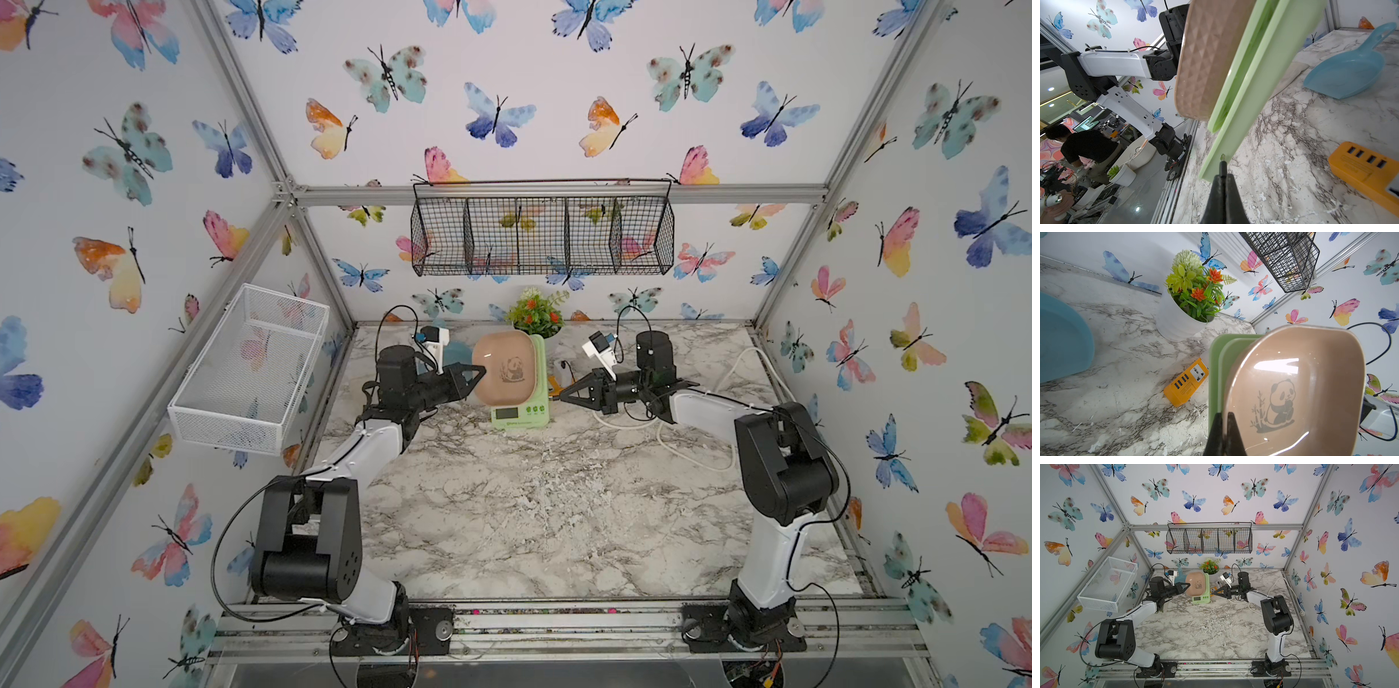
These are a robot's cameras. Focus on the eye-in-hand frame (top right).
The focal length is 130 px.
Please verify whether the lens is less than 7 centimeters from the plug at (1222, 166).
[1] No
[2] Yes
[1]

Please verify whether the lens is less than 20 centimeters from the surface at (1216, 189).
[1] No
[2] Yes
[2]

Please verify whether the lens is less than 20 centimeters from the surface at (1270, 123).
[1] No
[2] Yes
[1]

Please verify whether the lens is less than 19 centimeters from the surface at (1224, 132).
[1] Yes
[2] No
[1]

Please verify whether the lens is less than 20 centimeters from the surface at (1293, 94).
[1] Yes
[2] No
[2]

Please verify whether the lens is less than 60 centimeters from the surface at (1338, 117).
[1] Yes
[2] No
[1]

